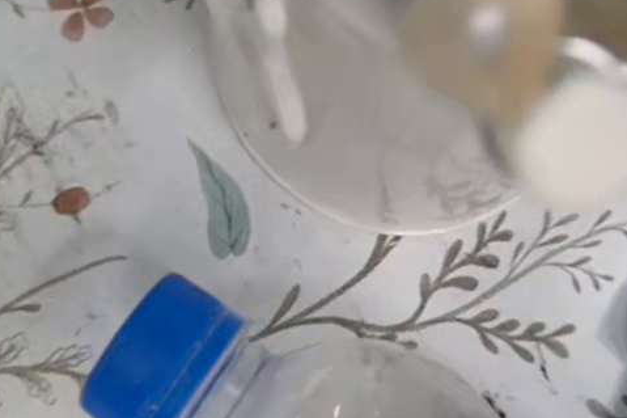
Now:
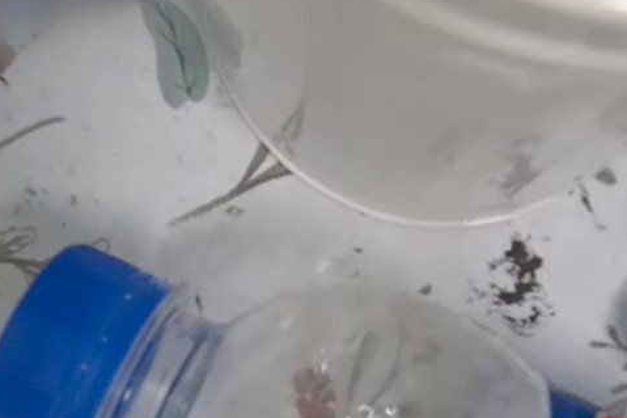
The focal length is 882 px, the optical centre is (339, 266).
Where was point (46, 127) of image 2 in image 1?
[109, 263]
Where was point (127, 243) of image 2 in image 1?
hidden
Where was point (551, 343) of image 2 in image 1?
out of view
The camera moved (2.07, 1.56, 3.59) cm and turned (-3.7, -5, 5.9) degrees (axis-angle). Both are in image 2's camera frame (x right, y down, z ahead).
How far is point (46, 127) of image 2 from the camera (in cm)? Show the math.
Same point in image 1: (109, 263)
Lens distortion: small, but non-square pixels can throw off triangulation
Estimated depth: about 16.7 cm
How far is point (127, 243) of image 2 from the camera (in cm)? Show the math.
Same point in image 1: hidden, so can't triangulate
Estimated depth: about 16.6 cm
